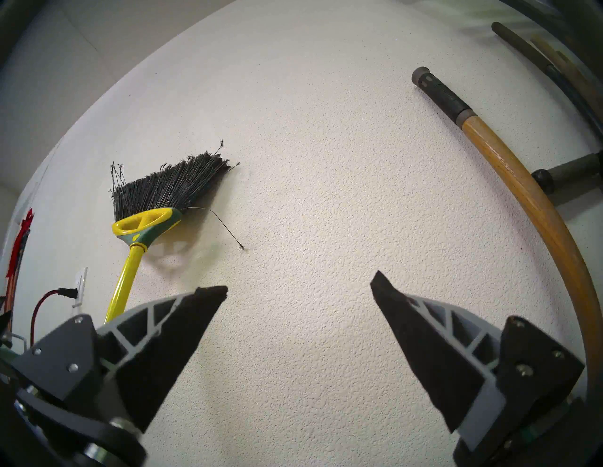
Operator: how far away is the surface at (277, 421) from the camera in this shot
Robot: 27.5 centimeters
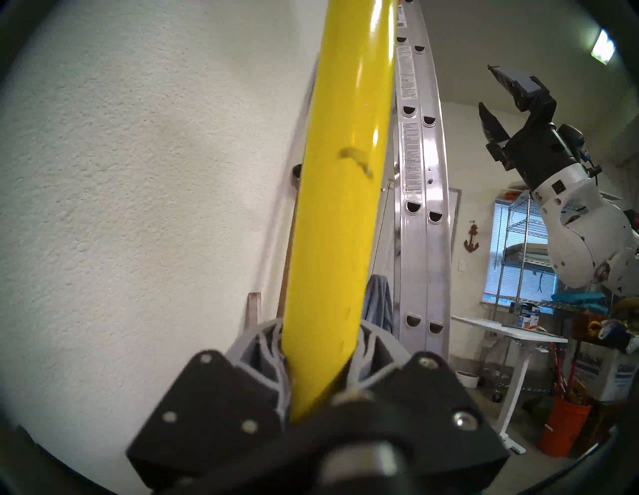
Operator: how far away is the surface at (469, 209) from the camera in this shot
Robot: 268.5 centimeters
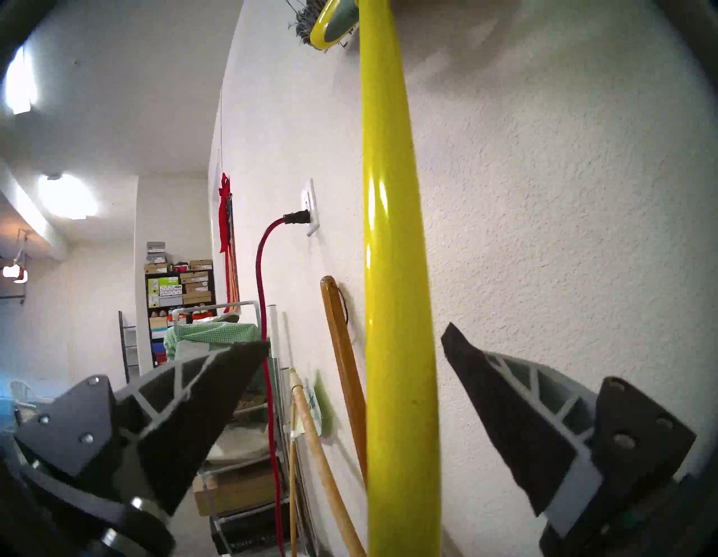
Operator: how far away is the surface at (441, 82) from the camera in this shot
Robot: 29.1 centimeters
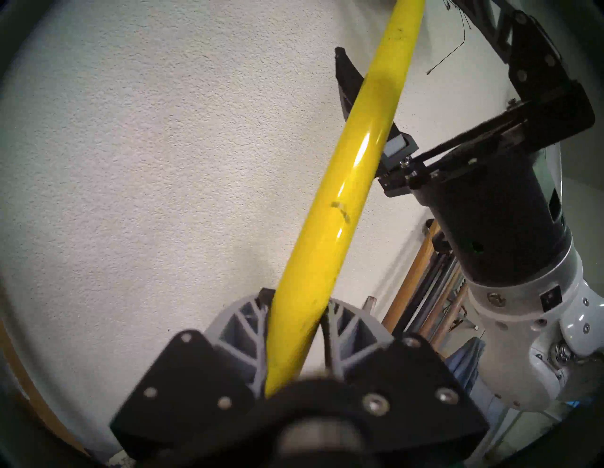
Operator: how far away is the surface at (195, 247) from the camera in this shot
Robot: 29.3 centimeters
